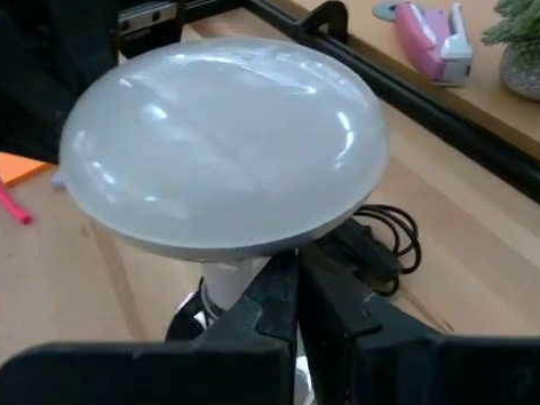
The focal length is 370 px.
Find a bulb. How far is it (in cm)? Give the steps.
Pixel: (224, 152)
Edge pixels: (61, 167), (385, 130)
Apparent span = √((385 - 61)² + (167 - 130)²) = 326 px
Physical span ≈ 9.0 cm
Distance = focal length · physical span / apparent span = 370 · 9.0 / 326 = 10.2 cm
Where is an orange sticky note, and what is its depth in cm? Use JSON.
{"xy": [16, 167], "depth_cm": 34.8}
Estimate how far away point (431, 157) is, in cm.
33.4
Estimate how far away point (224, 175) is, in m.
0.09
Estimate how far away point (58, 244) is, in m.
0.29
